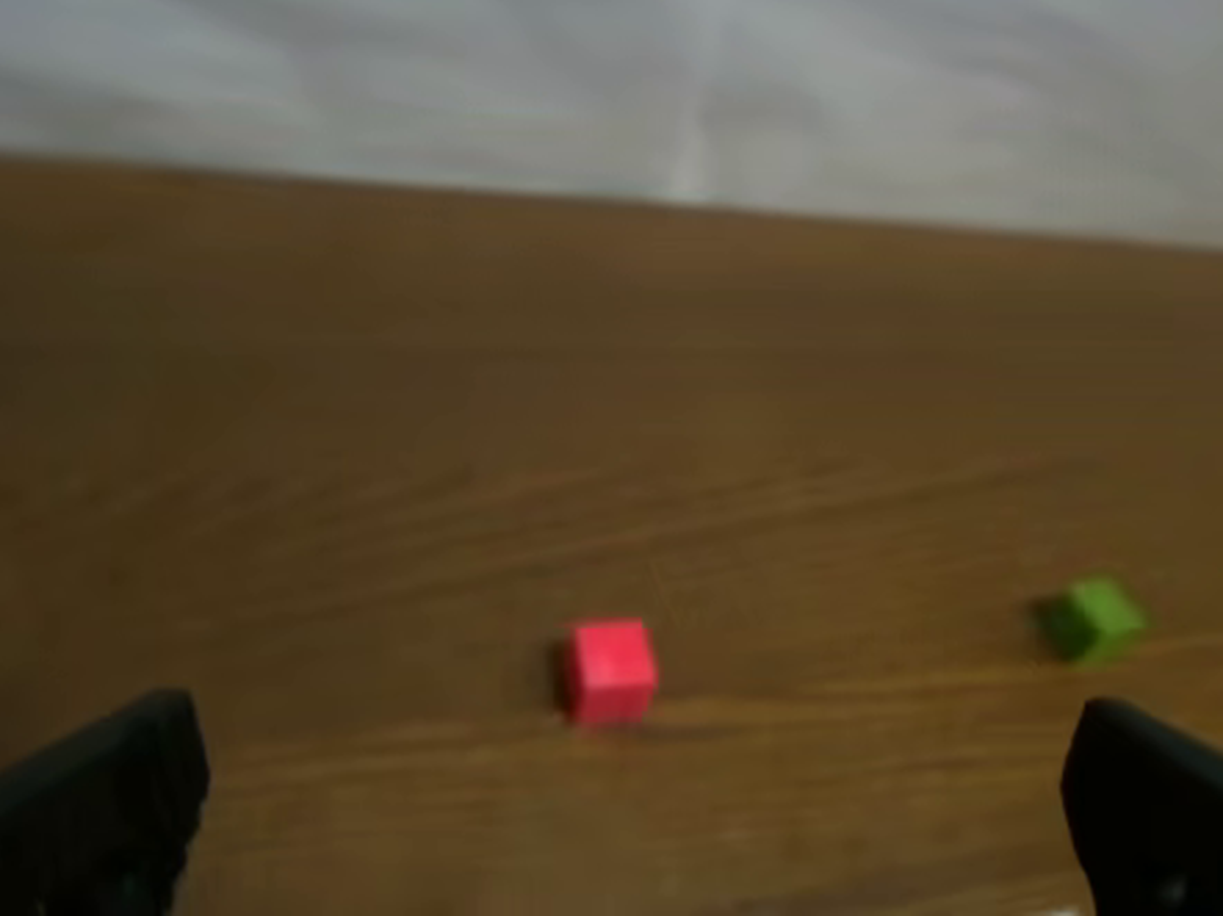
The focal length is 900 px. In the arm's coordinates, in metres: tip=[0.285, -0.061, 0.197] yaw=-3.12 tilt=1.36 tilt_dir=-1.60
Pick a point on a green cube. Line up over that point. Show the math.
Green cube: at (1094, 621)
Where the gripper would land: below the picture
Error right in the picture ≈ 0.237 m
Error up in the picture ≈ 0.204 m
Picture right, in the arm's axes = (cos(yaw), sin(yaw)) = (cos(-3.12), sin(-3.12)) = (-1.000, -0.022)
Picture up, in the arm's axes = (-sin(yaw), cos(yaw)) = (0.022, -1.000)
Move = error right · picture right + error up · picture up = 0.237 · (-1.000, -0.022) + 0.204 · (0.022, -1.000) = (-0.233, -0.209) m
Target = tip + move = (0.285, -0.061) + (-0.233, -0.209) = (0.052, -0.270) m
Distance to move = √((-0.233)² + (-0.209)²) = 0.313 m
Lined up before the move (within 0.02 m)? 0.313 ≥ 0.02, so no
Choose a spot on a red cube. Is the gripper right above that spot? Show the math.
Red cube: at (615, 679)
Where the gripper would land: below the picture
Error right in the picture ≈ 0.029 m
Error up in the picture ≈ 0.132 m
Picture right, in the arm's axes = (cos(yaw), sin(yaw)) = (cos(-3.12), sin(-3.12)) = (-1.000, -0.022)
Picture up, in the arm's axes = (-sin(yaw), cos(yaw)) = (0.022, -1.000)
Move = error right · picture right + error up · picture up = 0.029 · (-1.000, -0.022) + 0.132 · (0.022, -1.000) = (-0.026, -0.133) m
Target = tip + move = (0.285, -0.061) + (-0.026, -0.133) = (0.259, -0.194) m
Distance to move = √((-0.026)² + (-0.133)²) = 0.136 m
Lined up (within 0.02 m)? 0.136 ≥ 0.02, so no
